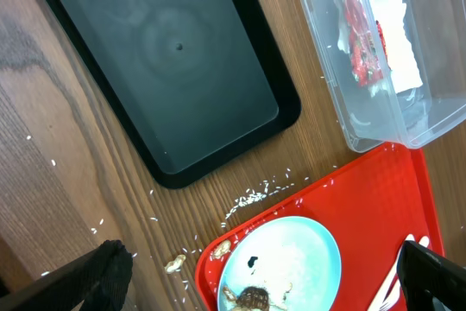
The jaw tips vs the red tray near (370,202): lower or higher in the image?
Lower.

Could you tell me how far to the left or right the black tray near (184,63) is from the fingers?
Left 0.091 m.

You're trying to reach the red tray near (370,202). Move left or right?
Right.

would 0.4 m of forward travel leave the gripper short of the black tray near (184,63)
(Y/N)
N.

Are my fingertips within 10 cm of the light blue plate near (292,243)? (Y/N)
N.

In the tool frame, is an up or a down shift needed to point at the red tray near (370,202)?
Down.

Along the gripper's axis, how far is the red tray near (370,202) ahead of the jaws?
About 0.299 m.

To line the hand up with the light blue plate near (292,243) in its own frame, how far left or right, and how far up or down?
Right 0.039 m; down 0.206 m.

